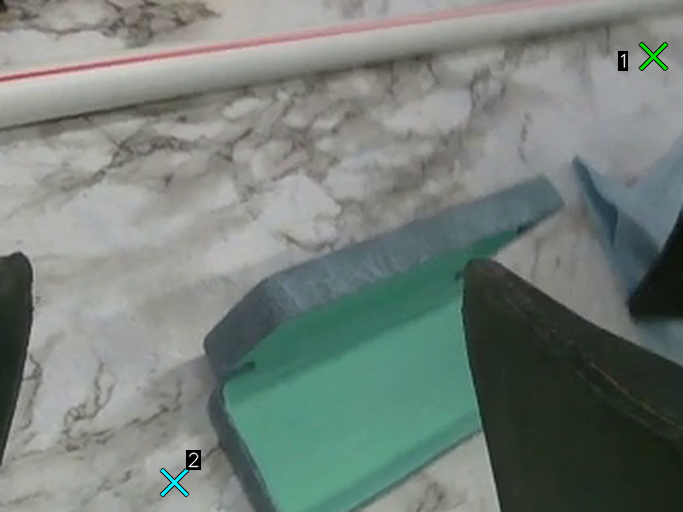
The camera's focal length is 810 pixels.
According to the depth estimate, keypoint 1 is 62.1 cm from the camera.
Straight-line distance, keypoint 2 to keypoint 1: 49.6 cm.
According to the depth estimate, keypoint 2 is 30.6 cm from the camera.
